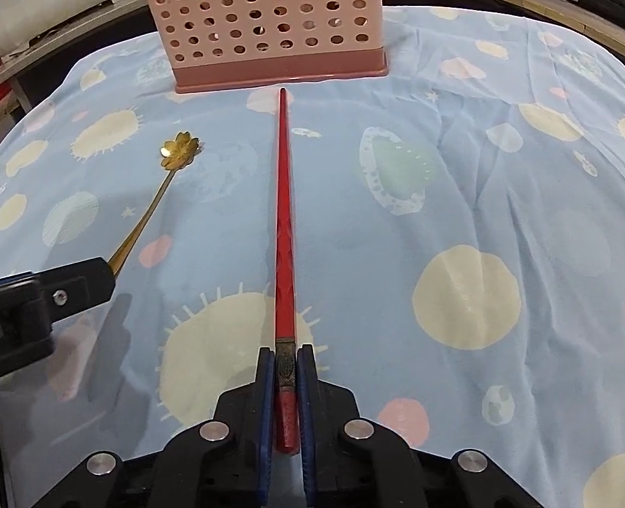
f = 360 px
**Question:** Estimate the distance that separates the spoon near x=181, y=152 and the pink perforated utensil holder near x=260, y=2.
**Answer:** 12.9cm

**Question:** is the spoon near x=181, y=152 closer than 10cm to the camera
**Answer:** No

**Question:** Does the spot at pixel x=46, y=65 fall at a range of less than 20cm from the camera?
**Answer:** No

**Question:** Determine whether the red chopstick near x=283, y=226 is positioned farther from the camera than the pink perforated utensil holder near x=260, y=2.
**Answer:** No

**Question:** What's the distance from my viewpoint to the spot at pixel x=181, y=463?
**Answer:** 6.0cm

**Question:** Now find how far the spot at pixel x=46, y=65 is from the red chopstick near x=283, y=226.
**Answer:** 68.4cm

